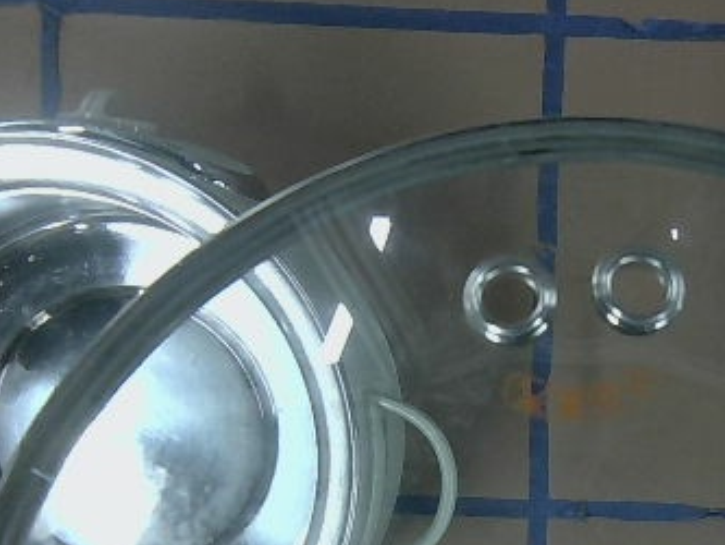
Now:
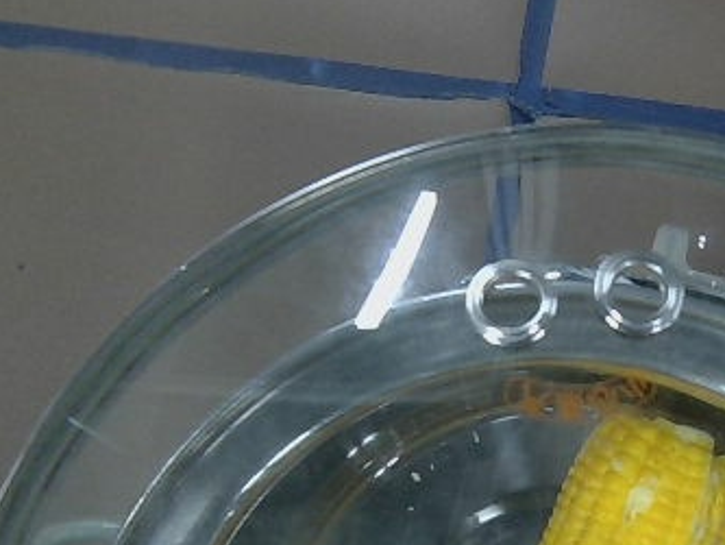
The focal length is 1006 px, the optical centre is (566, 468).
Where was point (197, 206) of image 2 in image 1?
out of view
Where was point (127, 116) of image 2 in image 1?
out of view
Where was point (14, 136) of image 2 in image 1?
out of view
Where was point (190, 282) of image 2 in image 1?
out of view
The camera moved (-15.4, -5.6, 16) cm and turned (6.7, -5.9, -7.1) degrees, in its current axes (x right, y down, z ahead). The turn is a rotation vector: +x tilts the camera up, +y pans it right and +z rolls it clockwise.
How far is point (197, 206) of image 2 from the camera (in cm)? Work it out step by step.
Match in image 1: out of view, so can't triangulate
Estimated depth ≈ 37.7 cm
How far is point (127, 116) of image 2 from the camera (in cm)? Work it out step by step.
Match in image 1: out of view, so can't triangulate
Estimated depth ≈ 37.8 cm
